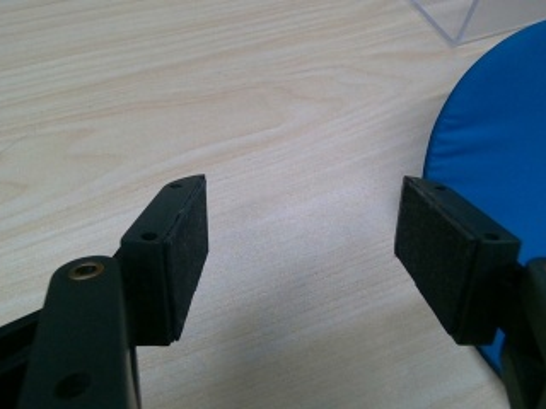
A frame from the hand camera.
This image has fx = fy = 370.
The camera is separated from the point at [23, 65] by 198 mm.
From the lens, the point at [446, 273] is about 82 mm away.
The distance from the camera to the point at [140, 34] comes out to 209 mm.
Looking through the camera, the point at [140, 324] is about 78 mm away.
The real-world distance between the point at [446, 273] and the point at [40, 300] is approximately 136 mm.
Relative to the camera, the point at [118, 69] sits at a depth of 195 mm.
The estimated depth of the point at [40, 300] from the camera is 135 mm.
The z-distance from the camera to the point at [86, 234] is 147 mm.
